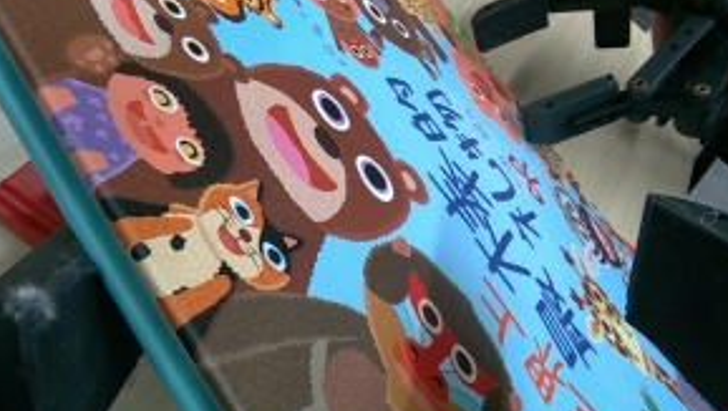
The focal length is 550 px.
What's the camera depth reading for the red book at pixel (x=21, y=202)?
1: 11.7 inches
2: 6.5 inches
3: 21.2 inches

2

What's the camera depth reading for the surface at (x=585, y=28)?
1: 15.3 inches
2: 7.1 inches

1

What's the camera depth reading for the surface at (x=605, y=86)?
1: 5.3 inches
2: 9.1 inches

2

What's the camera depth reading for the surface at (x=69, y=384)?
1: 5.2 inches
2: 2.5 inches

2

